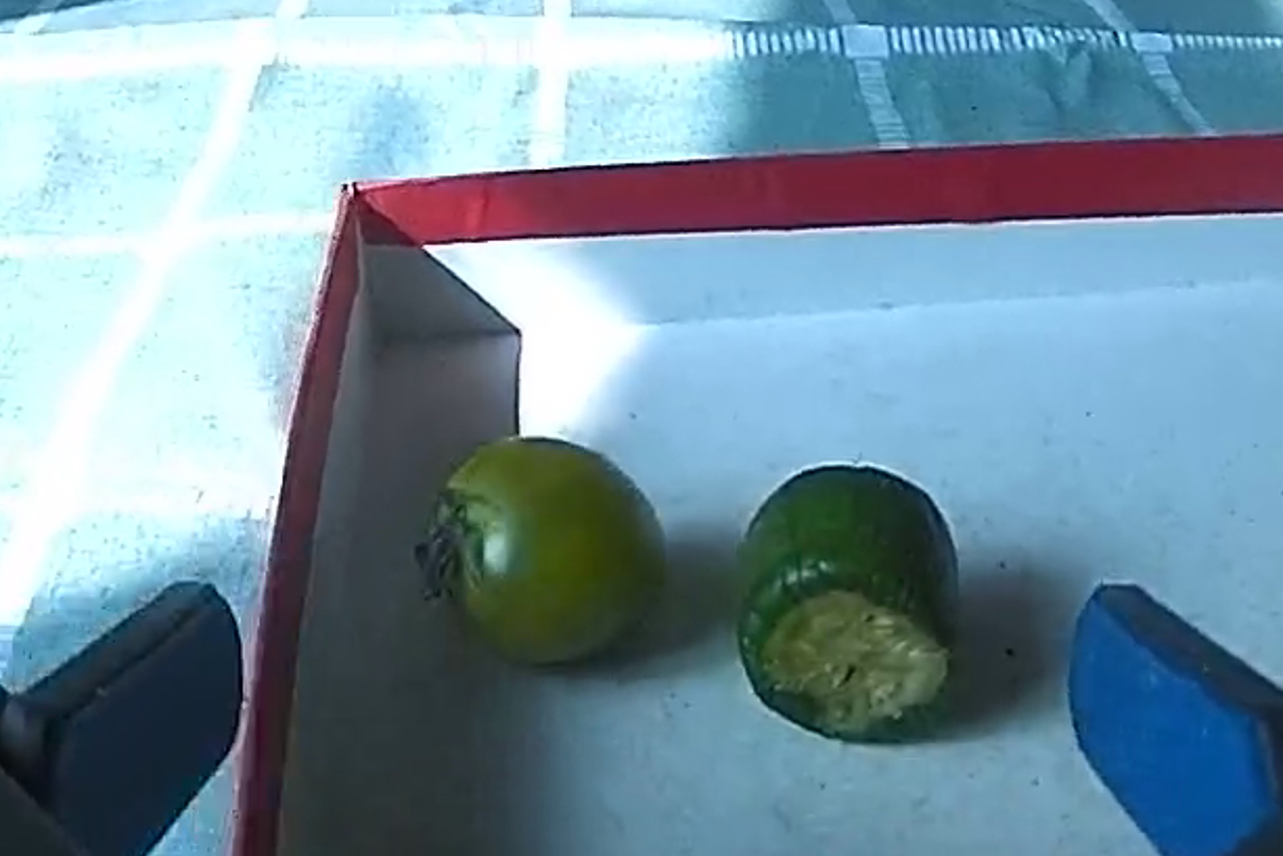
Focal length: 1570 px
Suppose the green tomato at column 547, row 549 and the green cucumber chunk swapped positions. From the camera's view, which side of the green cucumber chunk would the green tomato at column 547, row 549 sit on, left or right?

right

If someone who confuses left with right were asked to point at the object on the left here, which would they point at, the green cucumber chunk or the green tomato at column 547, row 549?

the green cucumber chunk

